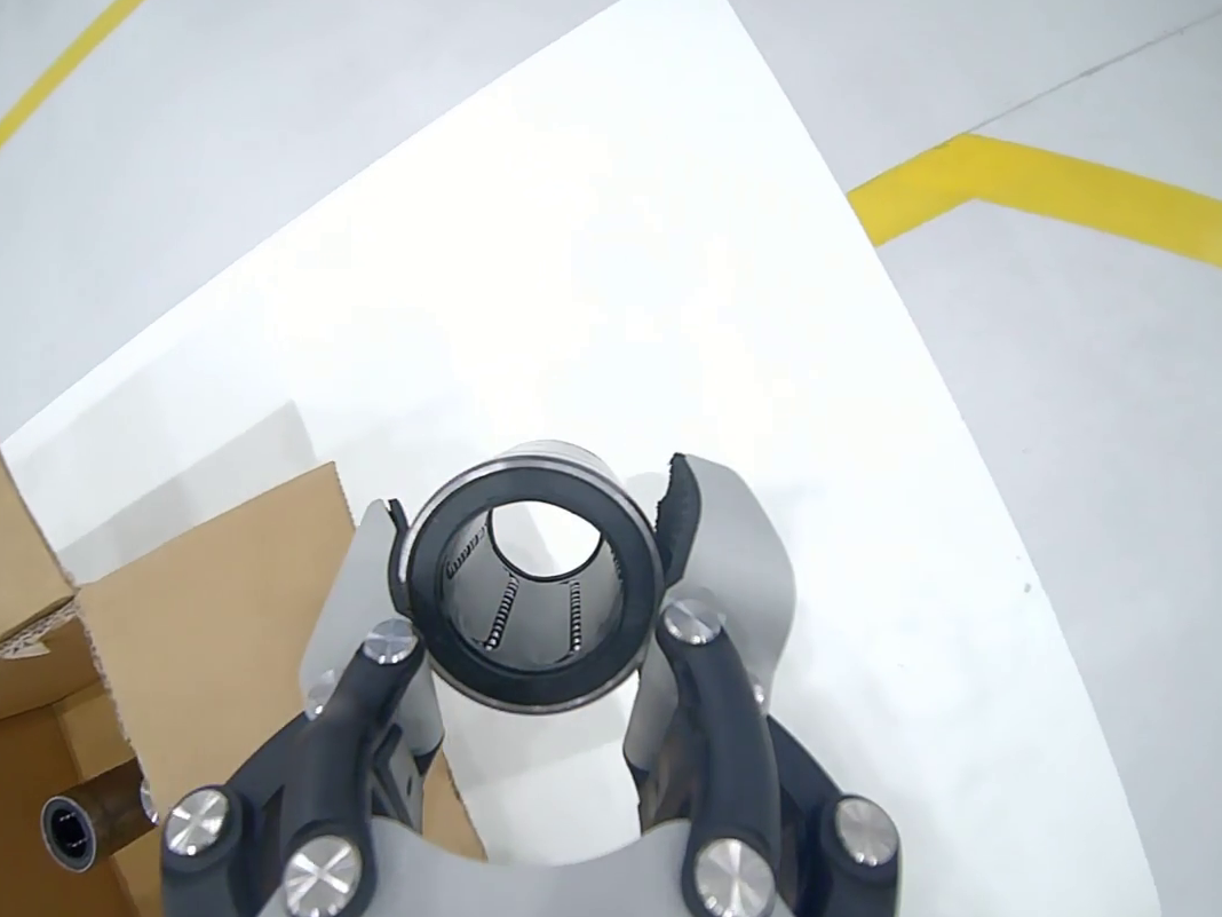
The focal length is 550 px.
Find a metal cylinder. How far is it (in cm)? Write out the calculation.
Location: (90, 821)
Endpoints: (82, 783), (115, 852)
Size in pixels = sqrt((115 - 82)**2 + (852 - 783)**2) = 76 px
Real size ~ 4.8 cm
Depth = focal length * real size / size in pixels = 550 * 4.8 / 76 = 34.7 cm
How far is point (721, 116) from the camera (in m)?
0.28
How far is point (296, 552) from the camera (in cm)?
18.2
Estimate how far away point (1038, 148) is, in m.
0.73
